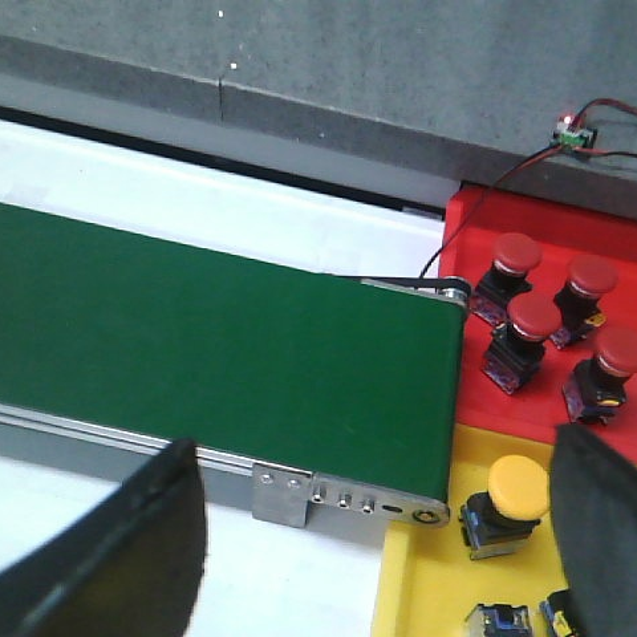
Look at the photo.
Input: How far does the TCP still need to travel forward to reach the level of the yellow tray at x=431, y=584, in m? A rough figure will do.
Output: 0.22 m.
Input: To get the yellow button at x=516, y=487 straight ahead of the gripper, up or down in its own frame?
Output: Down.
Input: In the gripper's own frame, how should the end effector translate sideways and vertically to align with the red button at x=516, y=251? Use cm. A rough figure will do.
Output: Right by 11 cm, down by 6 cm.
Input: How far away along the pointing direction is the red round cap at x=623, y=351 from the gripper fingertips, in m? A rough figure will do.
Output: 0.30 m.
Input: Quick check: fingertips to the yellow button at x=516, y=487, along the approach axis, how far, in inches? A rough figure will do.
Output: 8 in.
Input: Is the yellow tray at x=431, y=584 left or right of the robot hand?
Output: Right.
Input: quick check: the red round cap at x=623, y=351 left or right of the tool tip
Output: Right.
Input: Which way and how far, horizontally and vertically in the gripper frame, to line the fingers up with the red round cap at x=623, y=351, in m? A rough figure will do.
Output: Right by 0.17 m, down by 0.11 m.
